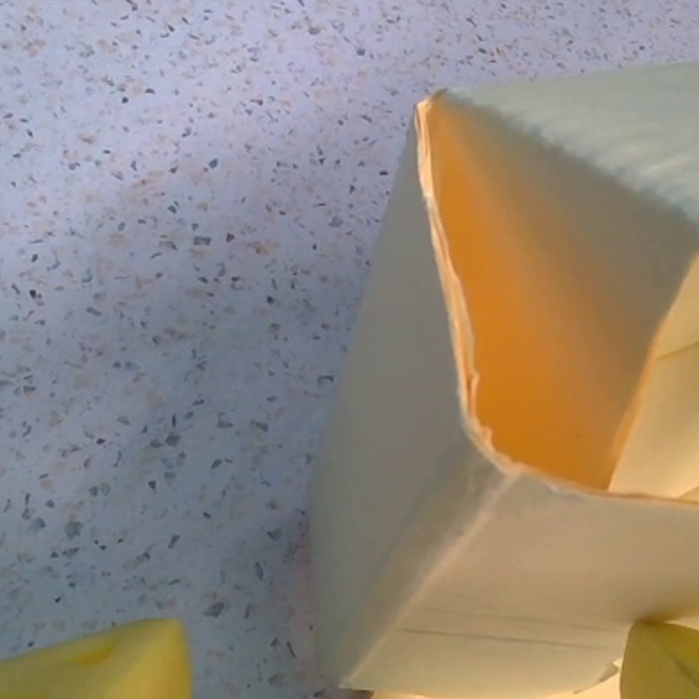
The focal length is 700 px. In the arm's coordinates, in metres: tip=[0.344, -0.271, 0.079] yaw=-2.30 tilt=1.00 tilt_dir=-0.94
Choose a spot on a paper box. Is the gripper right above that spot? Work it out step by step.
Paper box: pixel (648, 274)
Spot straight below the gripper: (404, 658)
Error right in the picture ≈ 0.004 m
Error up in the picture ≈ 0.024 m
Picture right, in the arm's axes = (cos(yaw), sin(yaw)) = (cos(-2.30), sin(-2.30)) = (-0.666, -0.746)
Picture up, in the arm's axes = (-sin(yaw), cos(yaw)) = (0.746, -0.666)
Move = error right · picture right + error up · picture up = 0.004 · (-0.666, -0.746) + 0.024 · (0.746, -0.666) = (0.015, -0.019) m
Goal = tip + move = (0.344, -0.271) + (0.015, -0.019) = (0.359, -0.290) m
Length of the move = √(0.015² + (-0.019)²) = 0.024 m
Lined up (within 0.02 m)? 0.024 ≥ 0.02, so no
